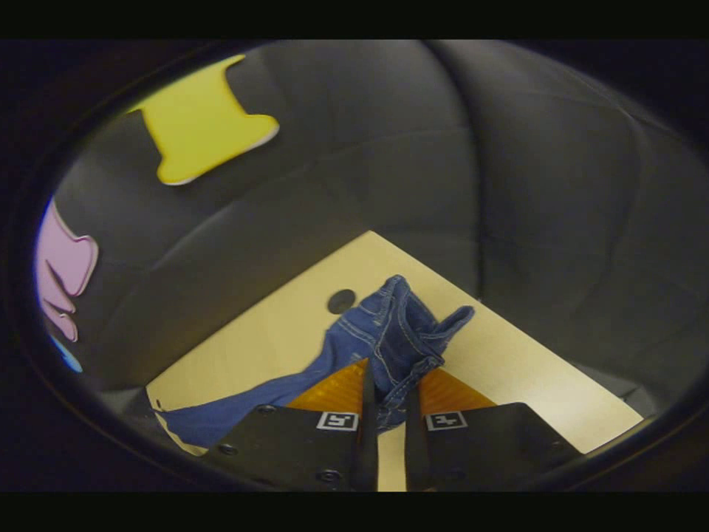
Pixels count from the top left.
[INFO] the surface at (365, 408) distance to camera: 0.079 metres
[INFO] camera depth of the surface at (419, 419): 0.065 metres
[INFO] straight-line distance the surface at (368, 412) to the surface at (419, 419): 0.023 metres
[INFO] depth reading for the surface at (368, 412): 0.076 metres
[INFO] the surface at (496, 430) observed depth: 0.041 metres
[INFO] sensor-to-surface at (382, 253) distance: 0.366 metres
